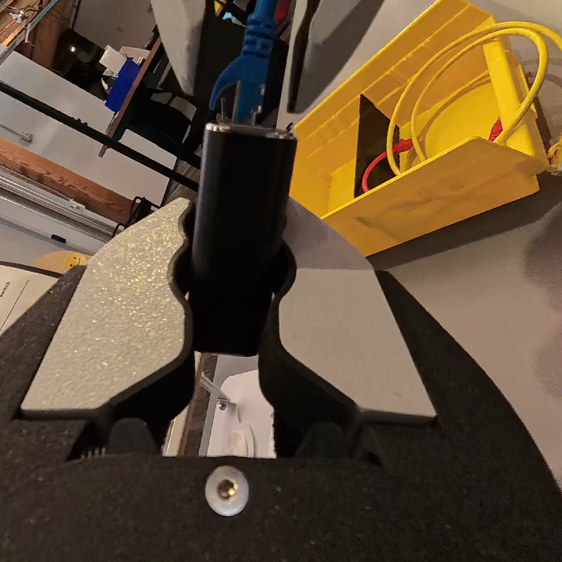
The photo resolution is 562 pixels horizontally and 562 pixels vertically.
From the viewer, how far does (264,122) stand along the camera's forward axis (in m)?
1.172

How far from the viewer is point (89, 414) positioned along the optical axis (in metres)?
0.062

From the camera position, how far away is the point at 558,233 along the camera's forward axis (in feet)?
1.054

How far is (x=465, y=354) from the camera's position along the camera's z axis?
0.081 meters

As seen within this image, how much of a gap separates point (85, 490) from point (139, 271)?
0.160 ft

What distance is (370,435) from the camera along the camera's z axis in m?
0.067

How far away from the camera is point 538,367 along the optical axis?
30.3 centimetres

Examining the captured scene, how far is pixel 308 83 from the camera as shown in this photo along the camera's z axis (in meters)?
0.105

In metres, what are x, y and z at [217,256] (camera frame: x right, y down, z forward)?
(-0.016, -0.007, 0.089)

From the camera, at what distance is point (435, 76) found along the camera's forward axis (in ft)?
1.398

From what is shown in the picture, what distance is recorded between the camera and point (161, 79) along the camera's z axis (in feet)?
7.342

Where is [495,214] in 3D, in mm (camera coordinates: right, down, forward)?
(190, -67, 366)

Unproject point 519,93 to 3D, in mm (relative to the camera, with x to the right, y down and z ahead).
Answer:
(200, -167, 332)

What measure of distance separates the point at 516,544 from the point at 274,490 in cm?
3.1
